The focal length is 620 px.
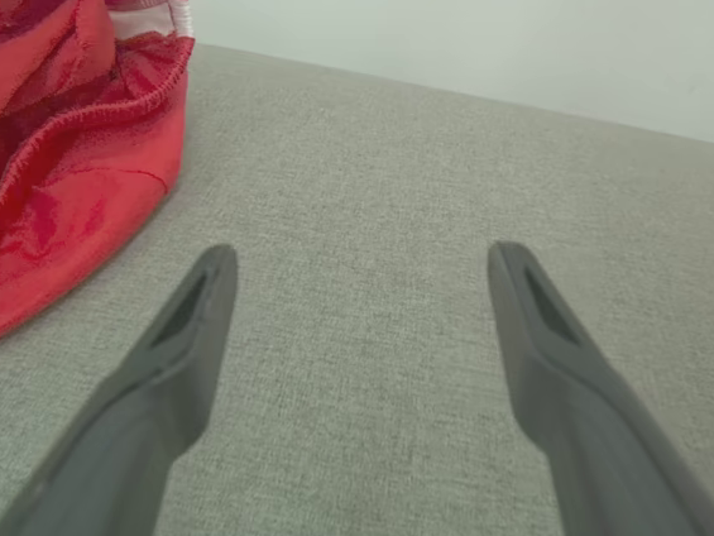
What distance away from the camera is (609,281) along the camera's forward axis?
271mm

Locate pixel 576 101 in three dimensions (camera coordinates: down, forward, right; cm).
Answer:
(-16.8, 61.0, 22.2)

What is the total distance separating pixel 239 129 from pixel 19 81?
0.129m

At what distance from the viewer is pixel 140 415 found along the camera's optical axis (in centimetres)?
7.6

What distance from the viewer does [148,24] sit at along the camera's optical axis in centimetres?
28.1

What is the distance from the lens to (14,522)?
6.2cm

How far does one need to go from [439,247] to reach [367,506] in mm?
124

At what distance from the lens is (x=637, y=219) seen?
316 millimetres

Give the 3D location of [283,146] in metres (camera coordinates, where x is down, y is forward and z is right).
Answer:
(-0.066, 0.328, -0.039)

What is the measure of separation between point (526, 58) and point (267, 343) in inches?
18.92

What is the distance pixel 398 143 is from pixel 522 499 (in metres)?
0.215

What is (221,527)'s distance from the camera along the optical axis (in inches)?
6.97

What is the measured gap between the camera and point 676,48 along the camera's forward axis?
570 mm

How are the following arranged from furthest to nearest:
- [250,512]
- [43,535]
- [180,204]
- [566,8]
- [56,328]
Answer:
[566,8]
[180,204]
[56,328]
[250,512]
[43,535]

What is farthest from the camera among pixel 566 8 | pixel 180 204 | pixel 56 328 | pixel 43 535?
pixel 566 8

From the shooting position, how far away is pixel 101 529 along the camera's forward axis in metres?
0.065

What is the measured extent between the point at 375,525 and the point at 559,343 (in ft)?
0.393

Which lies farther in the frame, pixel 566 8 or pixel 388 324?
pixel 566 8

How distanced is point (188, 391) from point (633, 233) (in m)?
0.273

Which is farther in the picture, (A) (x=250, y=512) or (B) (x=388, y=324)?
(B) (x=388, y=324)

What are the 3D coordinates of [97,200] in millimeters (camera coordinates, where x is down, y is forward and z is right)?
(-28, 247, -105)

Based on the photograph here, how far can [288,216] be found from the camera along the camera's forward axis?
0.278 metres

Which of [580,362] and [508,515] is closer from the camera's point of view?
[580,362]
